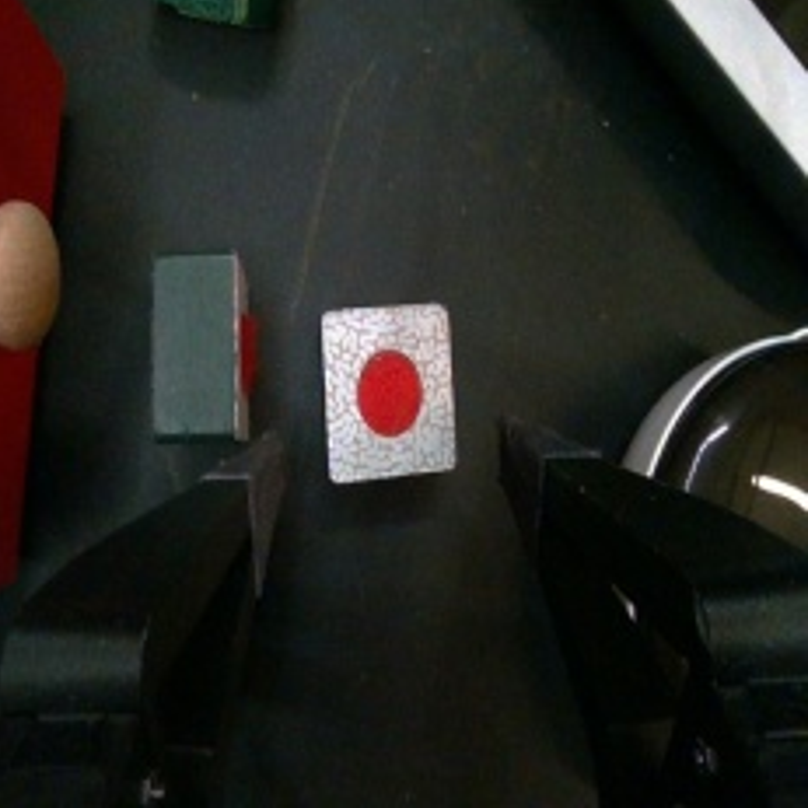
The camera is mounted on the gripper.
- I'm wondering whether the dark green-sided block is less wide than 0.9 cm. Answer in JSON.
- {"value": false}
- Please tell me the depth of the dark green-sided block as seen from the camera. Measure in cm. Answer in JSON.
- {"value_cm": 14.3}
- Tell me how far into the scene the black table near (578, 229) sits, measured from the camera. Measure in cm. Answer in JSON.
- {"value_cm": 19.0}
